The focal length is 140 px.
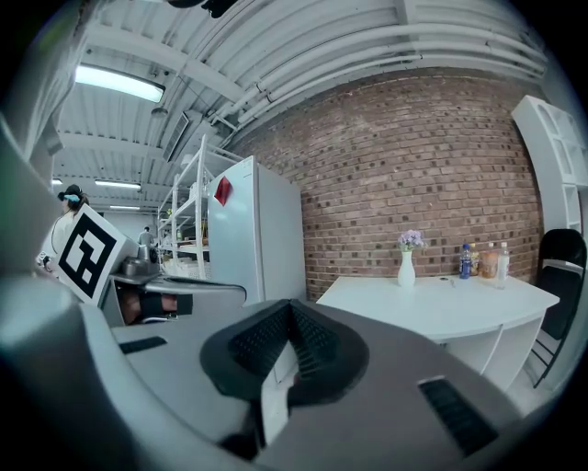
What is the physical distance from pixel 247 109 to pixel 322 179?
4.511ft

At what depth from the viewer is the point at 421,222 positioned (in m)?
0.722

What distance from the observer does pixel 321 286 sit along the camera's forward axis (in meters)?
1.114

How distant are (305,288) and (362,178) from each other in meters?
0.975

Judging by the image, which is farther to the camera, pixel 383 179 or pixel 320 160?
pixel 320 160

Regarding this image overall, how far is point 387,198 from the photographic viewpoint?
845 millimetres

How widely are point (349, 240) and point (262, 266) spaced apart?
66.1 centimetres

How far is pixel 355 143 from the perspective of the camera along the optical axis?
0.951m

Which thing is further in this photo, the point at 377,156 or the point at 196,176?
the point at 196,176

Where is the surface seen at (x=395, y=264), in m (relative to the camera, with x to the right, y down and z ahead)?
(0.707, 0.220, 0.814)

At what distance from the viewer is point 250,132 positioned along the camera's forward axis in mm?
1677

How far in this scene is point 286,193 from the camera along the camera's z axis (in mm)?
960

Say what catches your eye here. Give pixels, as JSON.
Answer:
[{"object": "desk", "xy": [442, 308]}]

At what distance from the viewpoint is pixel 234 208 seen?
75.6 centimetres

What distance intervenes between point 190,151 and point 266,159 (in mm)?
1636

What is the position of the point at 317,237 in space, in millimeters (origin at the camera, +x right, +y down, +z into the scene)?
(209, 45, 1137)

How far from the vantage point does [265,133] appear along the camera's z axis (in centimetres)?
149.9

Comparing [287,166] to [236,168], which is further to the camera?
[287,166]
